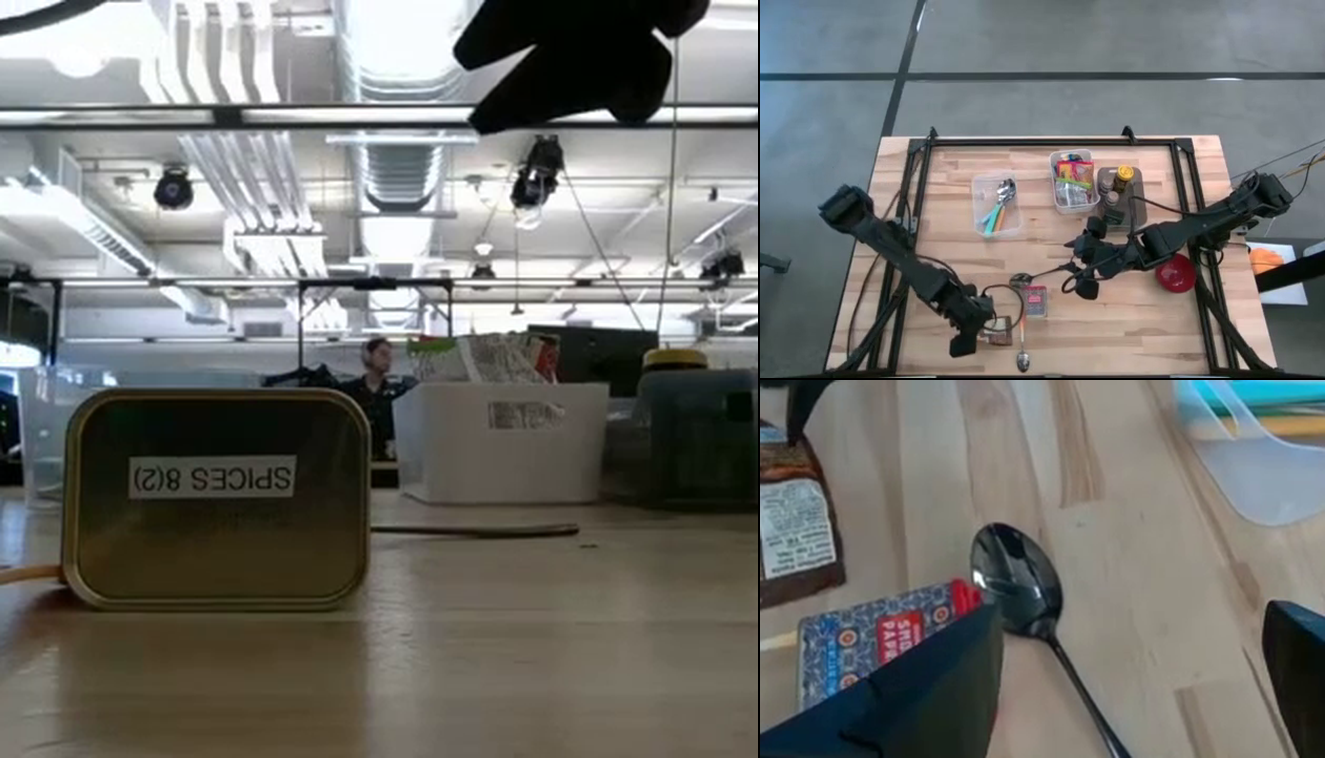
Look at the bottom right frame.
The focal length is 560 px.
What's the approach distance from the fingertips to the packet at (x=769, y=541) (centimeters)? 21.2 cm
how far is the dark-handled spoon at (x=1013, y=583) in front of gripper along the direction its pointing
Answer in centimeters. 17.8 cm
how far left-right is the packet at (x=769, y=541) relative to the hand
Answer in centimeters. left: 20.4 cm
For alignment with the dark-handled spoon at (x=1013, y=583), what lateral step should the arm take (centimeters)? left: 5.4 cm
